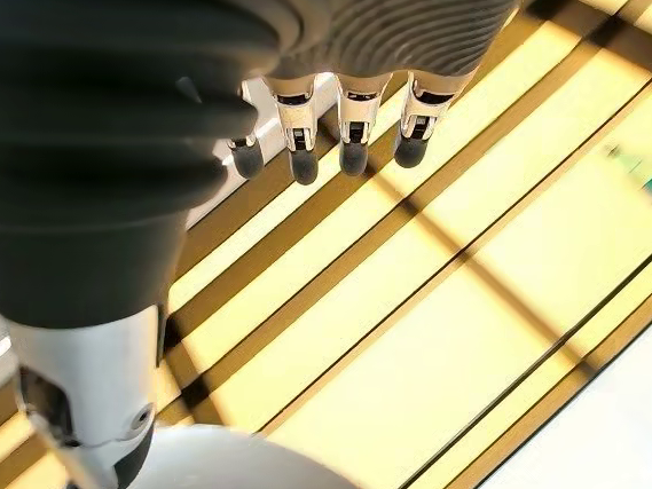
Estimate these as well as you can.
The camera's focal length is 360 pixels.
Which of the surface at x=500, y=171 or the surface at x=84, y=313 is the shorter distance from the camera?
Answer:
the surface at x=84, y=313
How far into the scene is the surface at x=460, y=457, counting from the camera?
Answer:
31.0 inches
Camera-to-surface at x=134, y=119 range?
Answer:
2.0 inches
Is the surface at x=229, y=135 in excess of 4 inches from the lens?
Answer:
no
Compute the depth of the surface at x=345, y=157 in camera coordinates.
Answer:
8.0 inches
